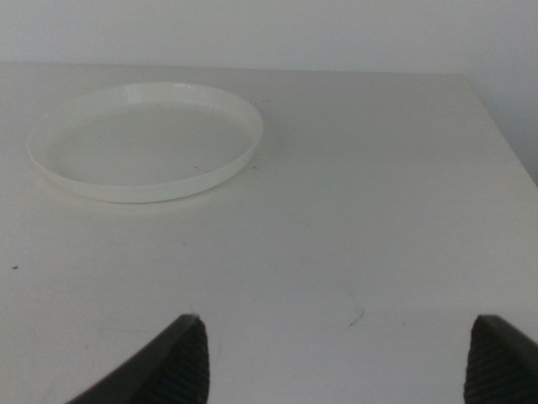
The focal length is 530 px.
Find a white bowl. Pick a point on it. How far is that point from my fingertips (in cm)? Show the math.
Where the fingertips would meet: pixel (342, 348), depth: about 11.9 cm
White bowl: pixel (146, 139), depth: about 46.9 cm
Forward = object depth - fingertip depth = 46.9 - 11.9 = 35.0 cm
Right of the fingertips: about -15.5 cm
Down from the fingertips: about -9.3 cm
Straight-line distance = sqrt(forward^2 + right^2 + down^2) = sqrt(35.0^2 + (-15.5)^2 + (-9.3)^2) = 39.4 cm
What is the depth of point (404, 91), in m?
0.571
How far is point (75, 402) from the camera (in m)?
0.078
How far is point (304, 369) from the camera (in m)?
0.279
